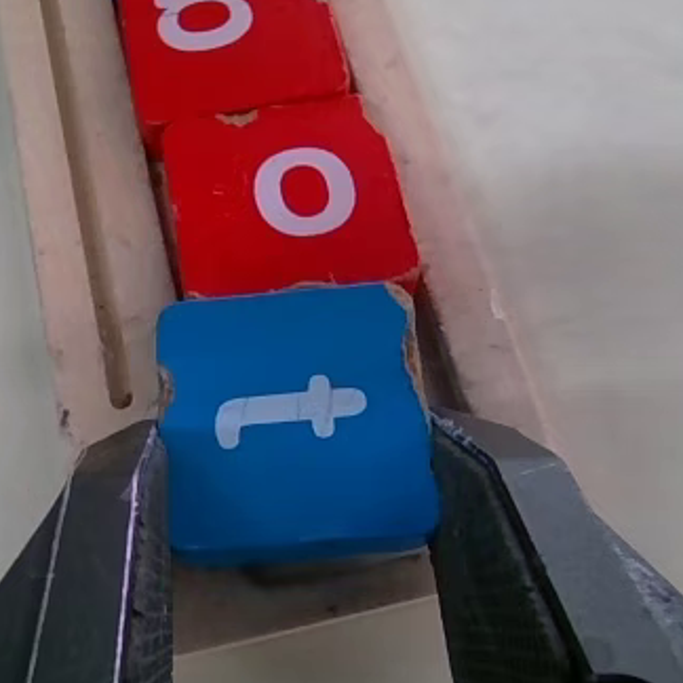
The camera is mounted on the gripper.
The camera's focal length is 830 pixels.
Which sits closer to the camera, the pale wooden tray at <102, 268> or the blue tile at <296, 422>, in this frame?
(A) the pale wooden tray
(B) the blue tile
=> (B) the blue tile
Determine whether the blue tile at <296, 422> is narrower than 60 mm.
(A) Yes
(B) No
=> (A) Yes
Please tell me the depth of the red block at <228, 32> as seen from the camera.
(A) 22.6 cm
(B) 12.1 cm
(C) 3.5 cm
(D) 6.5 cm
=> (B) 12.1 cm
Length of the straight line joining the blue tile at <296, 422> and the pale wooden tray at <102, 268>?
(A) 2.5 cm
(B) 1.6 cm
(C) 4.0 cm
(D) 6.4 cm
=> (C) 4.0 cm
